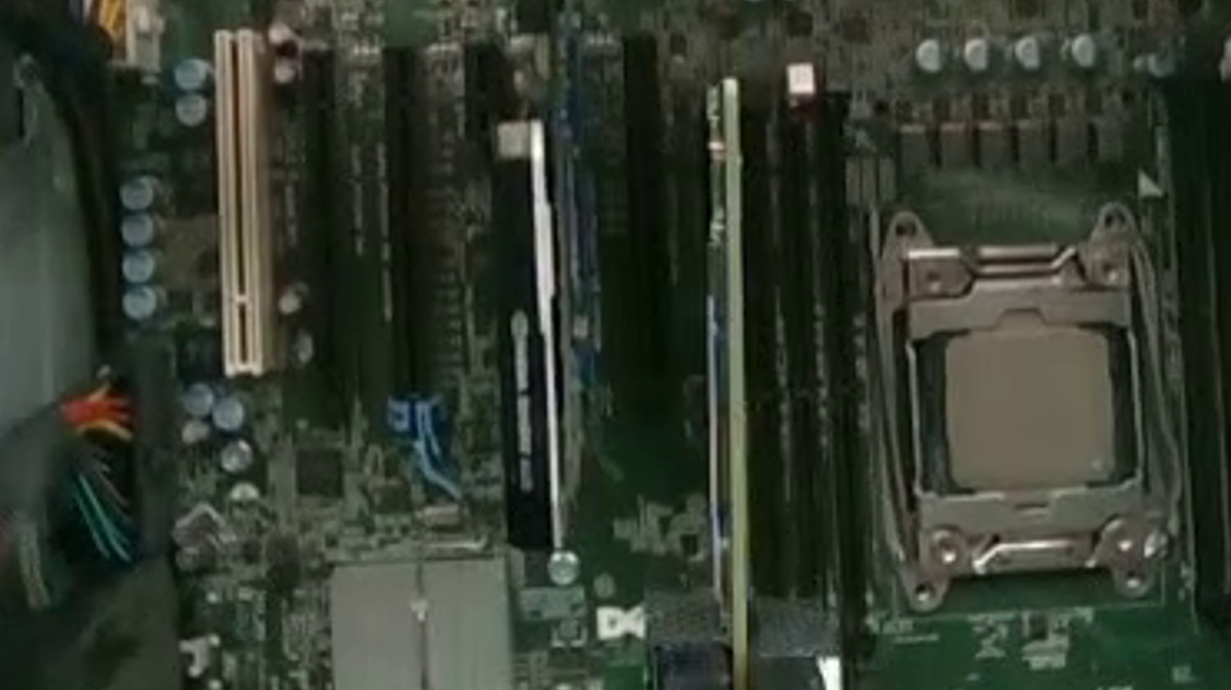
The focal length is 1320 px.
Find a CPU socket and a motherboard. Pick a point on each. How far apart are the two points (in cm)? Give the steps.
CPU socket: pixel (1026, 459), depth ≈ 33.7 cm
Motherboard: pixel (834, 217), depth ≈ 34.3 cm
Gap in the image plane ≈ 7.9 cm
Depth gap = 34.3 - 33.7 = 0.6 cm
Distance = sqrt(gap in the image plane^2 + depth gap^2) = sqrt(7.9^2 + 0.6^2) = 7.9 cm
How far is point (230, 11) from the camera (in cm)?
34.1
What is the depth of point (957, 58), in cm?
34.8
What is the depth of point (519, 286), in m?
0.272
